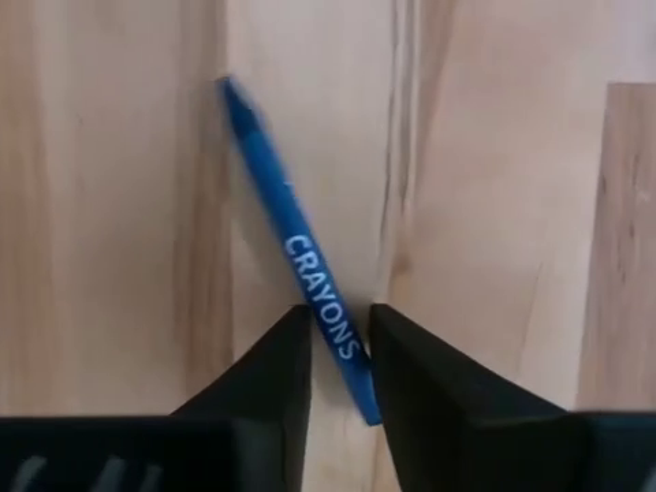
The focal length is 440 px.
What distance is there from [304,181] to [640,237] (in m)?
0.080

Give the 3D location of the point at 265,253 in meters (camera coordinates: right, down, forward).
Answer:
(-0.014, 0.002, 0.101)

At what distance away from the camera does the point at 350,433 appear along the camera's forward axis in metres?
0.111

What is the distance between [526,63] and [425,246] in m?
0.045

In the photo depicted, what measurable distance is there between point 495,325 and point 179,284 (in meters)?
0.076

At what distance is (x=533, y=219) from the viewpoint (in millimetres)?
105

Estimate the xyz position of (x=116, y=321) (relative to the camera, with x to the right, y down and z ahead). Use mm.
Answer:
(-50, 18, 103)

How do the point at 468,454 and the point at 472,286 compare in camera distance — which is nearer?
the point at 468,454

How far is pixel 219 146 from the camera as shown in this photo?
0.097 meters

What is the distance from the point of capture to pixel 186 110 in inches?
3.76

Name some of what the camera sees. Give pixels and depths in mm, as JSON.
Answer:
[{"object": "blue crayon", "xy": [294, 246], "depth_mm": 96}]

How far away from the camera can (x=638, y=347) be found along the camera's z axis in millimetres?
112

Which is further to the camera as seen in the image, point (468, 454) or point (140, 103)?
point (140, 103)

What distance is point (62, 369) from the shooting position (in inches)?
4.09

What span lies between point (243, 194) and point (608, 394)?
0.337ft

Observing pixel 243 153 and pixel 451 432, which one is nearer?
pixel 451 432

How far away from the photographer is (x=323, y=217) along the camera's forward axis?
10.0 cm

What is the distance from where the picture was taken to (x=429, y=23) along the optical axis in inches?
3.77
